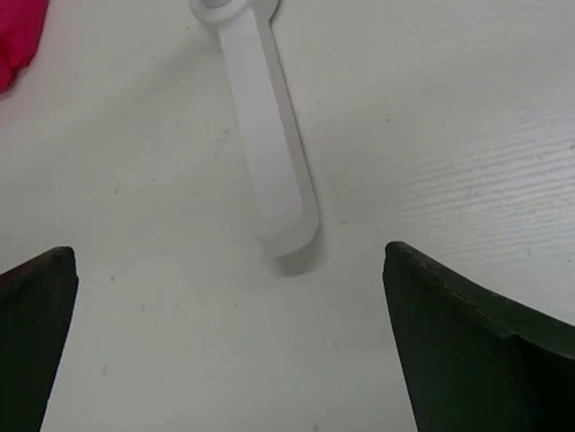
Where along the depth axis is pixel x=269, y=329, counting from the camera in inches? Round it.

12 in

Which is nearer to the camera, would you say: pixel x=112, y=4 or pixel x=520, y=170?

Pixel x=520, y=170

Is pixel x=144, y=365 less than 5.9 in from the camera? (Y/N)

N

closest to cam between pixel x=190, y=281 and pixel x=37, y=116?

Pixel x=190, y=281

Depth to pixel x=388, y=364, please. I need it in inches. Round it.

11 in

